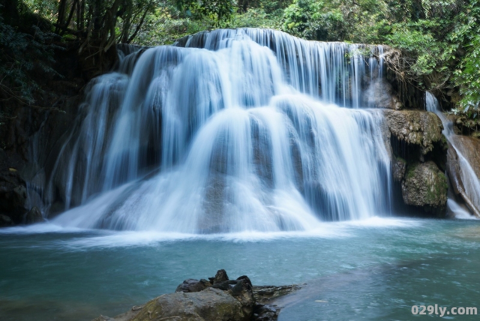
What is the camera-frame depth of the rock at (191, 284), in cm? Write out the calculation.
Opposite edges: (178, 285), (211, 285)
True size across the line of sight ≈ 30.1 cm
Size in pixels = 211 − 178 = 33 px
Focal length ≈ 430 px
Distance = focal length × true size / size in pixels = 430 × 30.1 / 33 = 392.2 cm
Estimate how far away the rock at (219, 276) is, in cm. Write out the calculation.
Opposite edges: (208, 279), (226, 273)
True size across the line of sight ≈ 18.2 cm
Size in pixels = √((226 − 208)² + (279 − 273)²) = 19 px
Distance = focal length × true size / size in pixels = 430 × 18.2 / 19 = 411.9 cm
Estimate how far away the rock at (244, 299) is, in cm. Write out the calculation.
Opposite edges: (244, 277), (248, 320)
True size across the line of sight ≈ 36.3 cm
Size in pixels = √((248 − 244)² + (320 − 277)²) = 43 px
Distance = focal length × true size / size in pixels = 430 × 36.3 / 43 = 363.0 cm
